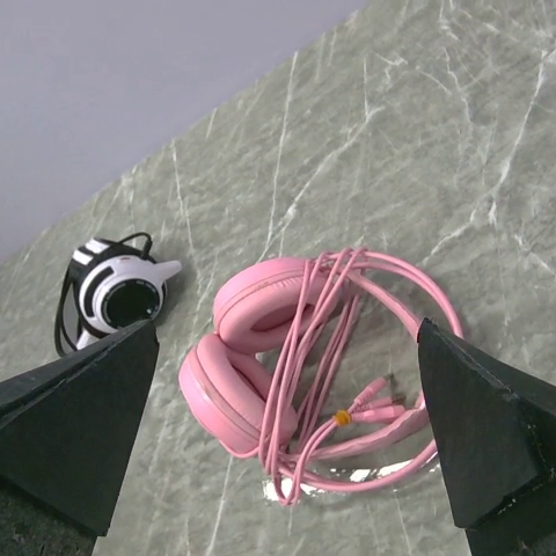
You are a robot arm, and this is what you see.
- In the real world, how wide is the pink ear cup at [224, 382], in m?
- ~0.080 m
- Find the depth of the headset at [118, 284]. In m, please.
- ~0.501 m
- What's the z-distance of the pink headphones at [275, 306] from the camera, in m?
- ~0.353 m
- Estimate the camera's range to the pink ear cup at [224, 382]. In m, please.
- ~0.345 m
